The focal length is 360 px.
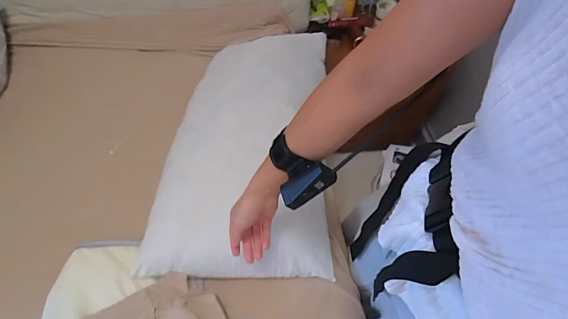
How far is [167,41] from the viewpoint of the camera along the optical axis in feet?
3.81

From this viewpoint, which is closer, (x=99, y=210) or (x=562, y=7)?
(x=562, y=7)

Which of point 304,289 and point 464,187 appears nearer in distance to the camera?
point 464,187

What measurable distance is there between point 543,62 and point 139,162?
0.92m

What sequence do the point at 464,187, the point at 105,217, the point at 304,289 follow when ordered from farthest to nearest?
the point at 105,217 → the point at 304,289 → the point at 464,187

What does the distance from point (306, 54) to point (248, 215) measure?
52.5 centimetres

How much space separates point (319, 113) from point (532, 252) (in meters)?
0.24

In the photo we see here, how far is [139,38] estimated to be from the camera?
3.771 ft

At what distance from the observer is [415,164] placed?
41.9 centimetres

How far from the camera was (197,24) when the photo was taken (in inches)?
46.20

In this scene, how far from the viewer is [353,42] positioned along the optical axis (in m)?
1.26

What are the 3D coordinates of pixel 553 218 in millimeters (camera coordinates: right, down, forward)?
(143, 31, 188)

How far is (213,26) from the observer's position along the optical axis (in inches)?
46.41

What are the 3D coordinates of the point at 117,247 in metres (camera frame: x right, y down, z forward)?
(-0.343, 0.180, 0.731)

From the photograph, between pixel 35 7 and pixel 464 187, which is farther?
pixel 35 7

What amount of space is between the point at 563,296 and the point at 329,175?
0.26 metres

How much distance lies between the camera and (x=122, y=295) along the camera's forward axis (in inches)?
26.27

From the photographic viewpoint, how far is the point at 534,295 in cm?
20.4

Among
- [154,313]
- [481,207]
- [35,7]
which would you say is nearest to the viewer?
[481,207]

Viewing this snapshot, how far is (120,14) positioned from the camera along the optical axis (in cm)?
114.1

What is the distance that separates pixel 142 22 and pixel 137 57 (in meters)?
0.11

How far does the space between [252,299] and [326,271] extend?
155 millimetres

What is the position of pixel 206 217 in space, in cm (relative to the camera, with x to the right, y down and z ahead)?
(-14.9, 11.2, 68.4)
